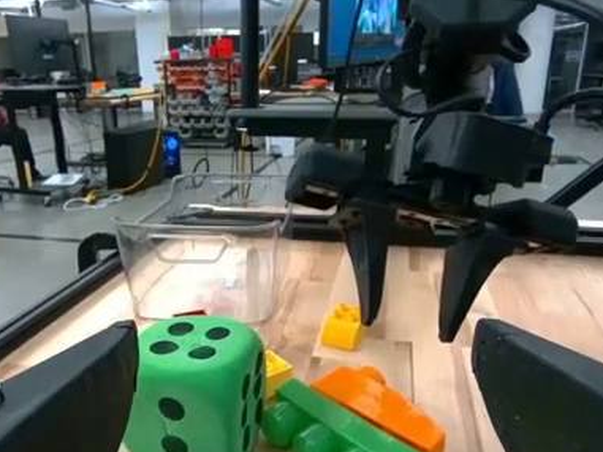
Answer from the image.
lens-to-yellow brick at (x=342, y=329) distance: 0.5 m
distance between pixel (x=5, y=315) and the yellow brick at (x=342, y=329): 2.3 m
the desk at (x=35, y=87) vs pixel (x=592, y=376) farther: the desk at (x=35, y=87)
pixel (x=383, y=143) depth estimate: 1.2 m
